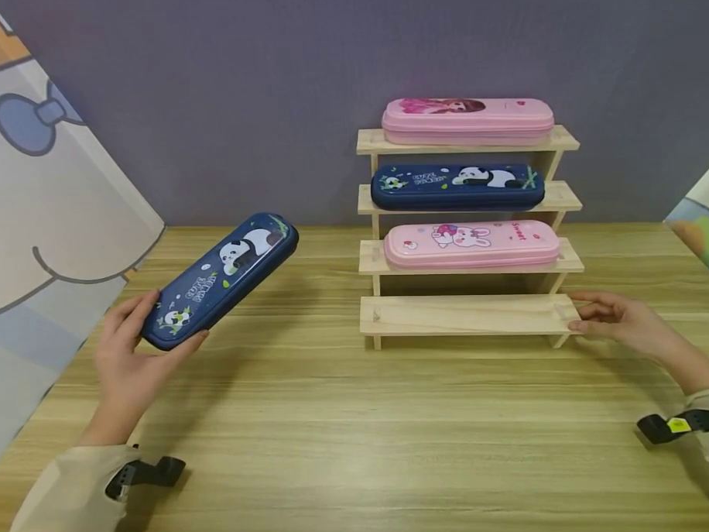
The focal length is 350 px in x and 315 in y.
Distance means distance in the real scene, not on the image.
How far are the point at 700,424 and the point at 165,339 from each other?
0.558 metres

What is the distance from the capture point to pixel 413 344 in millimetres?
499

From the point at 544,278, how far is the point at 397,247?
0.241m

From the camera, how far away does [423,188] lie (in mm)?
429

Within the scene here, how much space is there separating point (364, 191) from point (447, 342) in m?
0.266

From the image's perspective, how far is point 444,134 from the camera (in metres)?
0.442

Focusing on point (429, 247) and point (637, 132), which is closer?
point (429, 247)

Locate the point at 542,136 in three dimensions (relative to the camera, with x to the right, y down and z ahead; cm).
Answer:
(24.4, -18.6, 43.6)

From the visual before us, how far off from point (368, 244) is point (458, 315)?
0.165 metres

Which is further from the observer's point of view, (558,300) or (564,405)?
(558,300)

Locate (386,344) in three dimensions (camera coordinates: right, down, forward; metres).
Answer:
(0.047, 0.126, 0.506)

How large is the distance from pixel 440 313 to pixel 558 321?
0.155 metres

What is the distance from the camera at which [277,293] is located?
1.927ft

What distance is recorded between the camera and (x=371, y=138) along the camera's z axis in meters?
0.488

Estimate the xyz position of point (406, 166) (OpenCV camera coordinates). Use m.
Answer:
(0.070, -0.146, 0.458)

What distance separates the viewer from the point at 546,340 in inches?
18.91

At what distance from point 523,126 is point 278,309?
452 millimetres

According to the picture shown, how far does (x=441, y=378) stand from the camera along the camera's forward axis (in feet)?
1.501

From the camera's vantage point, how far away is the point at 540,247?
416mm

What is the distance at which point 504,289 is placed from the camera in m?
0.522
